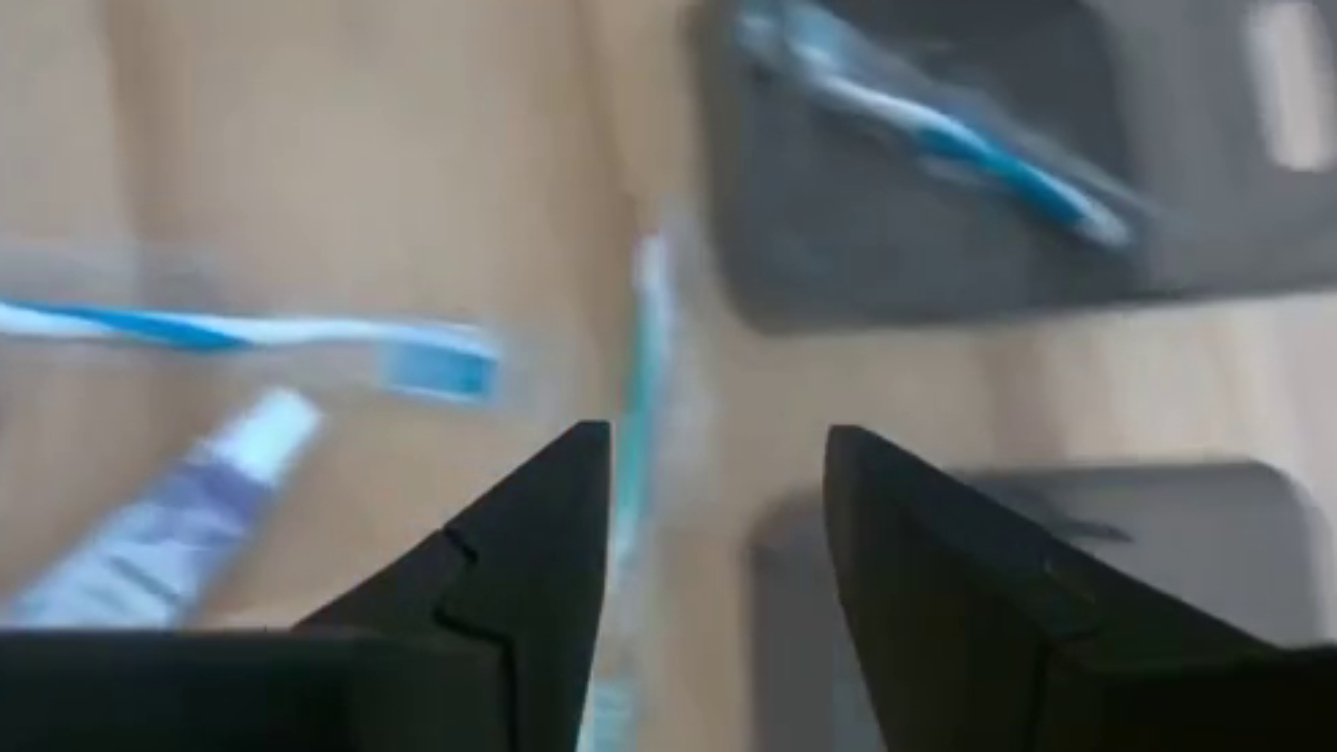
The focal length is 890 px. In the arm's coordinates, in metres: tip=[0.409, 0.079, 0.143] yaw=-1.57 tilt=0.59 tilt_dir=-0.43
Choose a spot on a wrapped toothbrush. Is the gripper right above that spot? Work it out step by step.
Wrapped toothbrush: at (638, 399)
Spot straight below the gripper: (543, 458)
Error right in the image ≈ 0.027 m
Error up in the image ≈ 0.017 m
Image right, in the arm's axes = (cos(yaw), sin(yaw)) = (cos(-1.57), sin(-1.57)) = (0.001, -1.000)
Image up, in the arm's axes = (-sin(yaw), cos(yaw)) = (1.000, 0.001)
Move = error right × image right + error up × image up = 0.027 × (0.001, -1.000) + 0.017 × (1.000, 0.001) = (0.017, -0.027) m
Goal = tip + move = (0.409, 0.079) + (0.017, -0.027) = (0.426, 0.052) m
Distance to move = √(0.017² + (-0.027)²) = 0.032 m
Lined up (within 0.02 m)? 0.032 ≥ 0.02, so no
